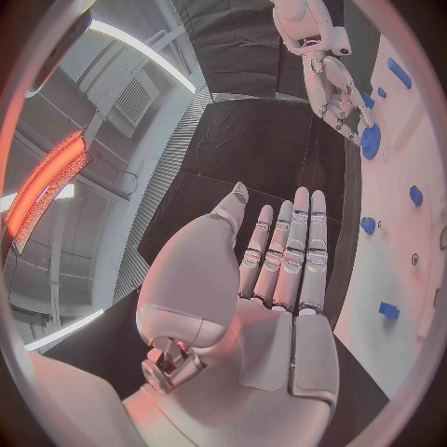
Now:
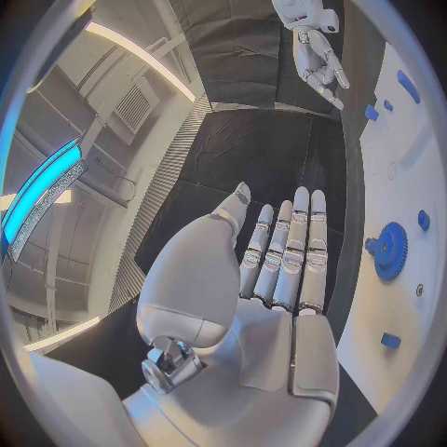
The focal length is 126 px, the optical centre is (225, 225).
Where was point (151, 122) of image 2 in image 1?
[151, 114]
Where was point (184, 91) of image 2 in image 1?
[185, 83]
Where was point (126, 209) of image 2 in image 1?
[128, 202]
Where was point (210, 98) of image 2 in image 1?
[211, 88]
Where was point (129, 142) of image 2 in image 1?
[130, 136]
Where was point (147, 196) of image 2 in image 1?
[149, 188]
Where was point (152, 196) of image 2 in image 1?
[154, 187]
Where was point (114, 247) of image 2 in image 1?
[117, 240]
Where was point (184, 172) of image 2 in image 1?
[186, 163]
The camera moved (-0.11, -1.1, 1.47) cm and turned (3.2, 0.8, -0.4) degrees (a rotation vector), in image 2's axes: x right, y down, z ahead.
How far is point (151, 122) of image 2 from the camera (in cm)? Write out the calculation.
Same point in image 1: (151, 114)
Lens distortion: too large to triangulate
Depth by eye ≈ 172.6 cm
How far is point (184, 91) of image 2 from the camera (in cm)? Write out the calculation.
Same point in image 1: (185, 83)
Lens distortion: too large to triangulate
Depth by eye ≈ 128.0 cm
